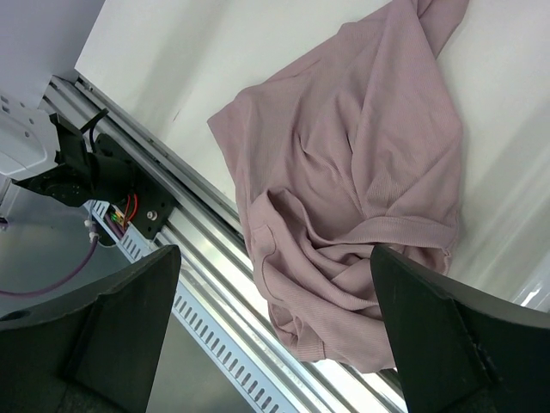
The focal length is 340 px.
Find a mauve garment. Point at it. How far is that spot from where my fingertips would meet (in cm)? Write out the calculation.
Where the fingertips would meet: pixel (274, 254), depth ≈ 14.9 cm
Mauve garment: pixel (340, 148), depth ≈ 33.5 cm
Forward = object depth − fingertip depth = 33.5 − 14.9 = 18.6 cm
Right of the fingertips ≈ 6.4 cm
Down from the fingertips ≈ -8.1 cm
Total distance = √(forward² + right² + down²) = √(18.6² + 6.4² + (-8.1)²) = 21.3 cm
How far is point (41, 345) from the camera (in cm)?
6.3
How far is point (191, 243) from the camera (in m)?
0.433
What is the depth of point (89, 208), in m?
0.535
